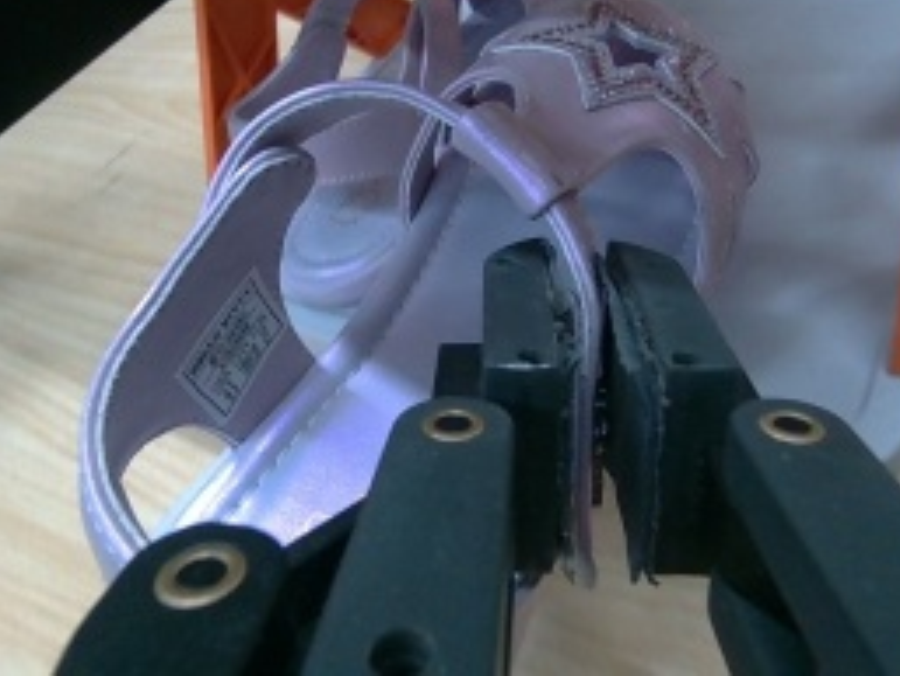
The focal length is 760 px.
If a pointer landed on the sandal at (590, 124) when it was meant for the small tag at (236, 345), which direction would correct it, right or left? Left.
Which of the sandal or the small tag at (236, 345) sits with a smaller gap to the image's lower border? The small tag.
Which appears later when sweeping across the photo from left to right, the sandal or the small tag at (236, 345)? The sandal.
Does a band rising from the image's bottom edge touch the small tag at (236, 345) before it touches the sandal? Yes.
